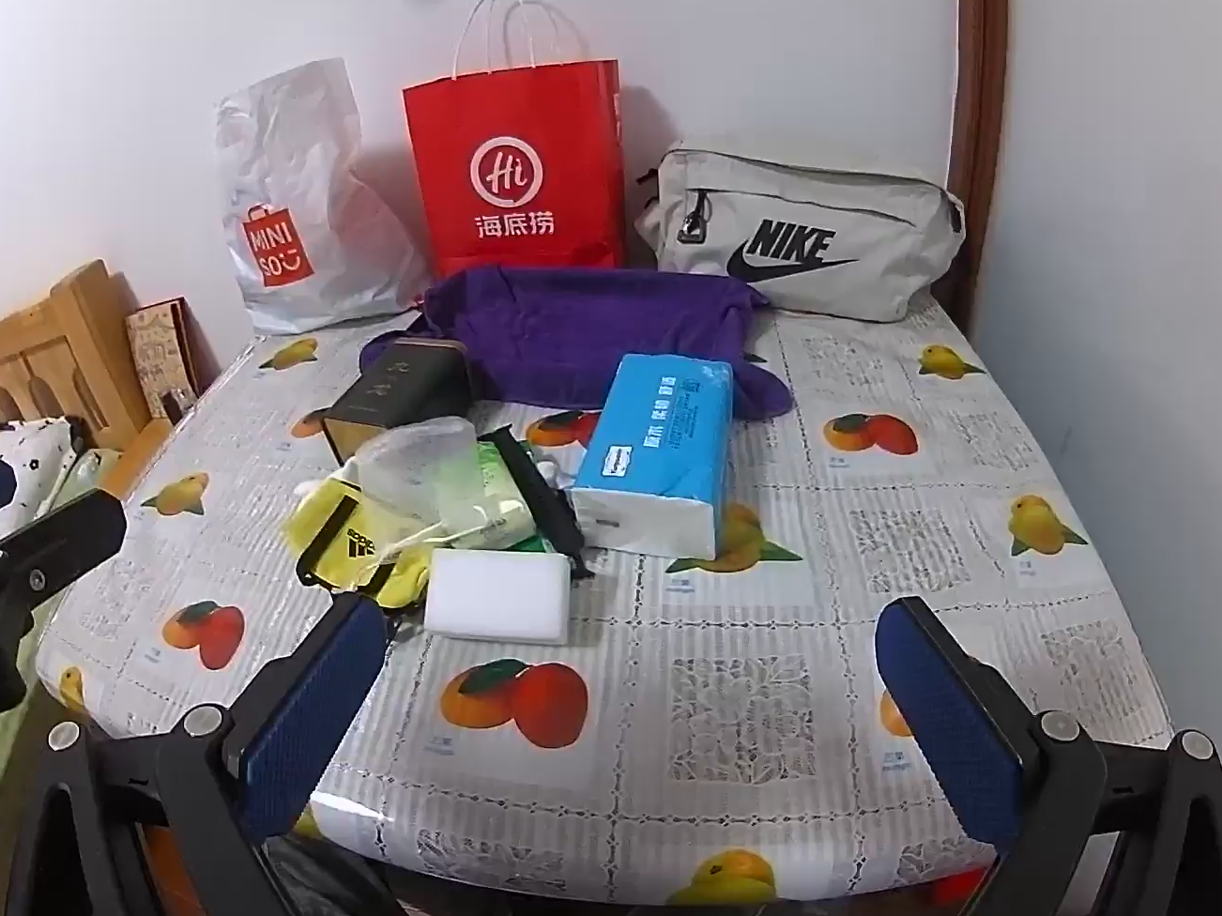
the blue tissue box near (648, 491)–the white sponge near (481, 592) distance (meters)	0.115
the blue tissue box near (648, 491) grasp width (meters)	0.089
